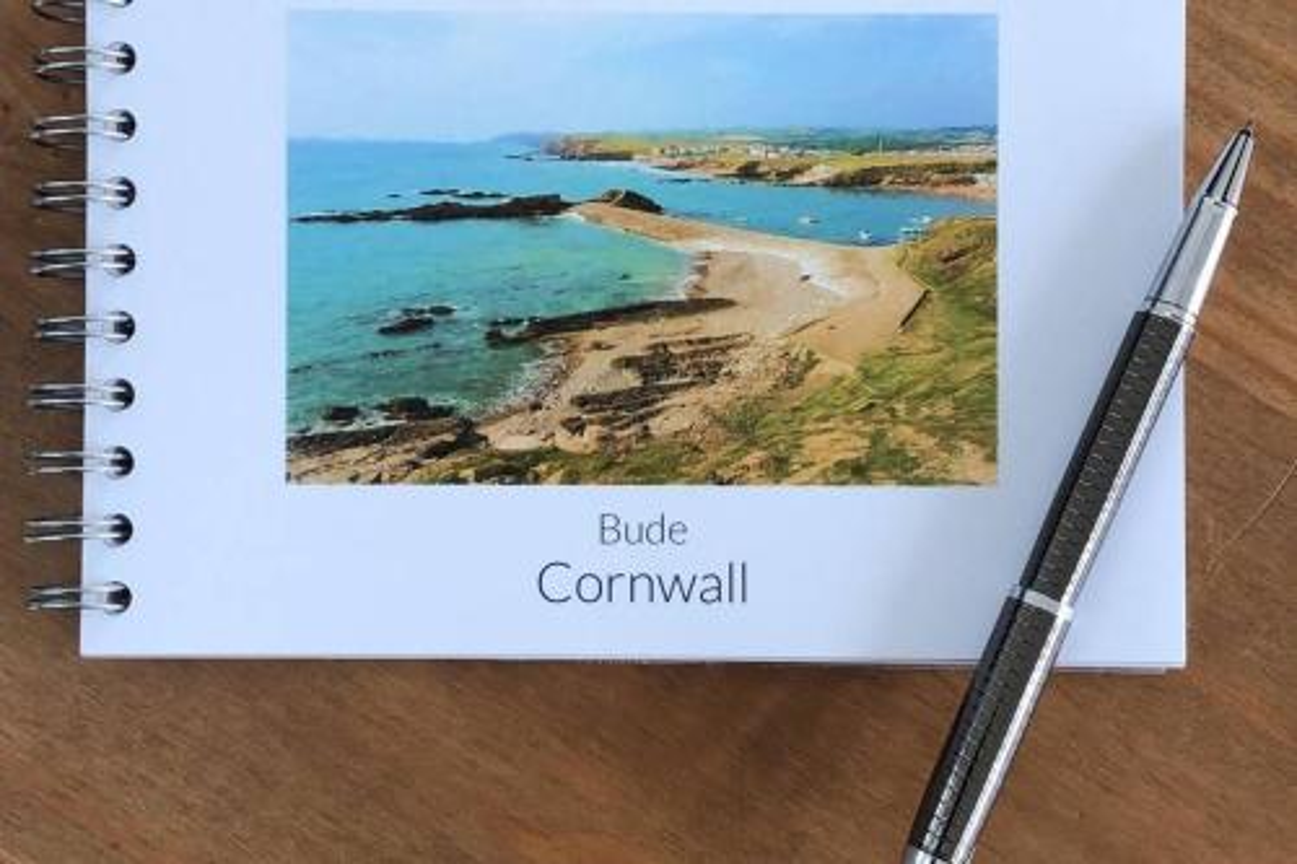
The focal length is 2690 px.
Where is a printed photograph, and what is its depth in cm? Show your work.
Position in the image: (644, 250)
Edges: (291, 250), (992, 250)
Span in the image = 992 − 291 = 701 px
Physical span ≈ 9.4 cm
Distance from the camera = focal length × physical span / span in the image = 2690 × 9.4 / 701 = 36.1 cm
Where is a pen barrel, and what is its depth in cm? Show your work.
Position in the image: (1106, 455)
Edges: (1044, 595), (1168, 317)
Span in the image = √((1168 − 1044)² + (595 − 317)²) = 304 px
Physical span ≈ 4.0 cm
Distance from the camera = focal length × physical span / span in the image = 2690 × 4.0 / 304 = 35.4 cm
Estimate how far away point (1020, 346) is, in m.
0.36
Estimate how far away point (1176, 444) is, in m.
0.36
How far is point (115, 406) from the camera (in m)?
0.36
